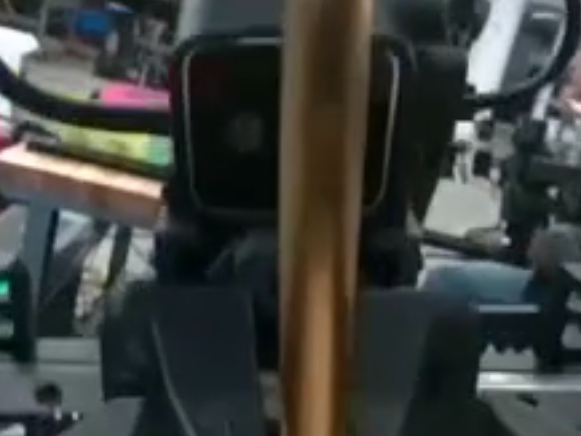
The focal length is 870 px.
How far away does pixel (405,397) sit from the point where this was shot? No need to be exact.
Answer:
159 mm
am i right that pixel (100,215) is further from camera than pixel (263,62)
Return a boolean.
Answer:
true
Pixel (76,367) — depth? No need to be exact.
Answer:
185 mm
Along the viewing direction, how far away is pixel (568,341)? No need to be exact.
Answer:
196 mm
